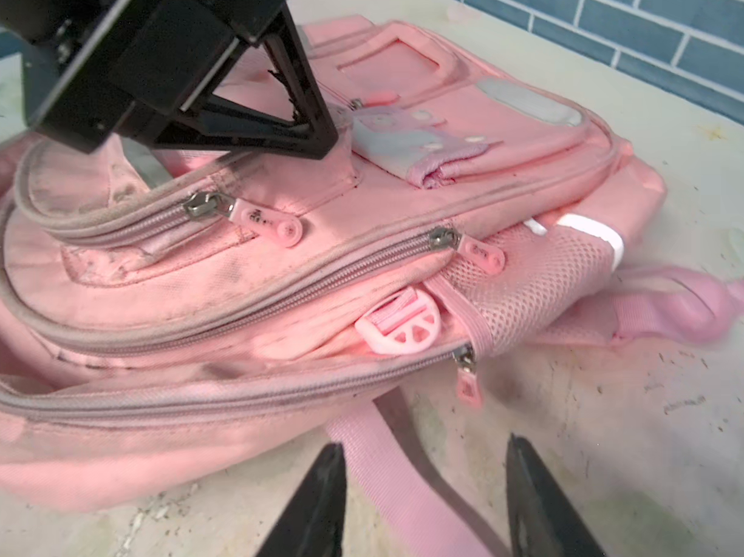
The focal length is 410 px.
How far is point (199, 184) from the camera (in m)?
0.16
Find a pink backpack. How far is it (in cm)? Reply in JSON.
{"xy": [95, 332], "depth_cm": 15.4}
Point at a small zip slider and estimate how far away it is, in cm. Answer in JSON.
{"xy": [269, 222], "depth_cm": 17.2}
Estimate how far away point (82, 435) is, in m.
0.15
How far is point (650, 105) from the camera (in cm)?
43.4
